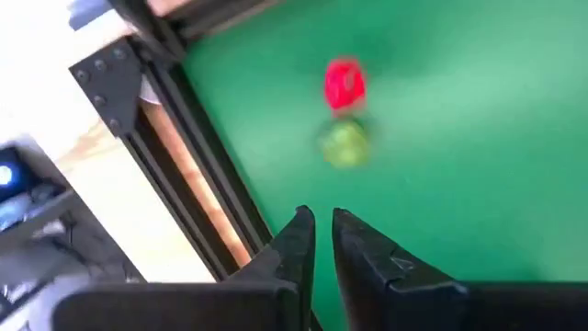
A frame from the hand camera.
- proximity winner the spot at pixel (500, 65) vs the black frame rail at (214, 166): the spot at pixel (500, 65)
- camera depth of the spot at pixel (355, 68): 199 mm
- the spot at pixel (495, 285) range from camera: 35 mm
